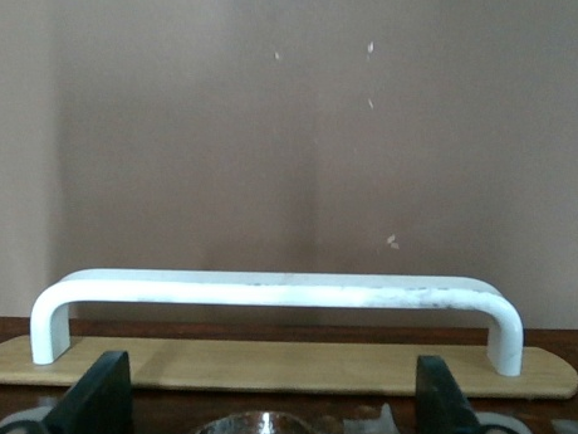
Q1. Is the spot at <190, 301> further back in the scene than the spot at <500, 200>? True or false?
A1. False.

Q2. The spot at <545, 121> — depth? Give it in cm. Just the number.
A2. 28.8

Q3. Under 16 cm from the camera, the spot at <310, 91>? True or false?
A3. False.

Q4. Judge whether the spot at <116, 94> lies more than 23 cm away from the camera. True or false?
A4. True.

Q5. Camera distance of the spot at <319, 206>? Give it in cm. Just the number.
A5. 31.0

